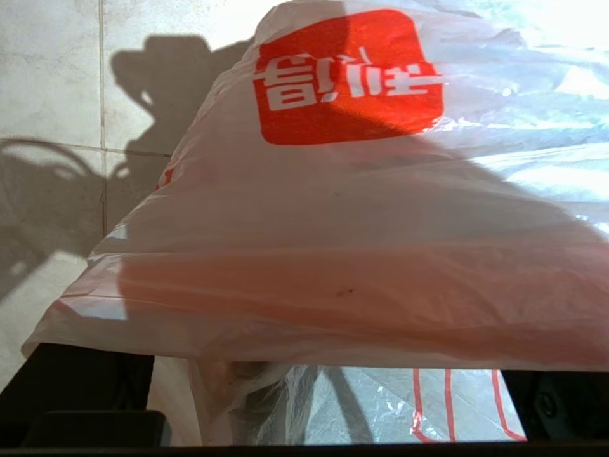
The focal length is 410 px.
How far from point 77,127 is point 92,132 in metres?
0.013

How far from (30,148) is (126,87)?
98mm

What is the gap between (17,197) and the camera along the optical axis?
0.340 m

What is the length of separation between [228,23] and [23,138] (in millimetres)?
197

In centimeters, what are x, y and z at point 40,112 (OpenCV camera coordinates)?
(-21.9, -9.6, 32.5)

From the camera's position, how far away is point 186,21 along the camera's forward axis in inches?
12.84

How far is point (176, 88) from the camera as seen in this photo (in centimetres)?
34.0

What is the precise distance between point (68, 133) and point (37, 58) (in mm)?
61

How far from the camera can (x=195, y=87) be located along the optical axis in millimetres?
342

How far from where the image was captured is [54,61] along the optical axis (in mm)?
317

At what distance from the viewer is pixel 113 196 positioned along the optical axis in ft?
1.165

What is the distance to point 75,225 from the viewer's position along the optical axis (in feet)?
1.168

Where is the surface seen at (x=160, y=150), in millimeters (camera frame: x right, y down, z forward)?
(-126, -68, 352)

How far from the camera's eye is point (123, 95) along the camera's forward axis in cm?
33.4

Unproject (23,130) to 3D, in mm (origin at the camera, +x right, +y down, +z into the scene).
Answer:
(-236, -82, 327)

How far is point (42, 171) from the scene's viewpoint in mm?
338

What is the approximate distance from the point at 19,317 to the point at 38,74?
0.738ft

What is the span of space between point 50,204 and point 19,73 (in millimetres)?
109
